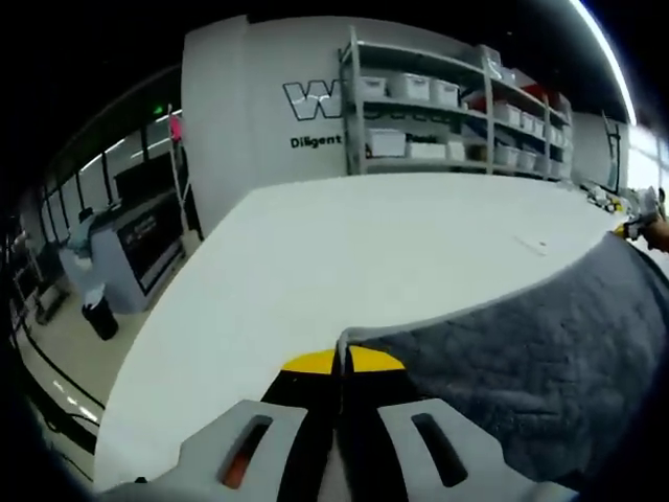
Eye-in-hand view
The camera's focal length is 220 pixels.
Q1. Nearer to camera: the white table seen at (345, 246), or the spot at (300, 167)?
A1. the white table seen at (345, 246)

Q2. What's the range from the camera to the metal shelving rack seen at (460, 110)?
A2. 154 cm

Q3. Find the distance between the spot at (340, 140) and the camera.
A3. 214 cm

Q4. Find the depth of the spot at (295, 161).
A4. 214 cm

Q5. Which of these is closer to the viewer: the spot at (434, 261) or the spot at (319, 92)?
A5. the spot at (434, 261)

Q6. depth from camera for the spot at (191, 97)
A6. 142 cm

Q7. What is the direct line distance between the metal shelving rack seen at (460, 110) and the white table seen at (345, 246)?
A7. 214 cm

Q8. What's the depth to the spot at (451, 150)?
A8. 203 cm

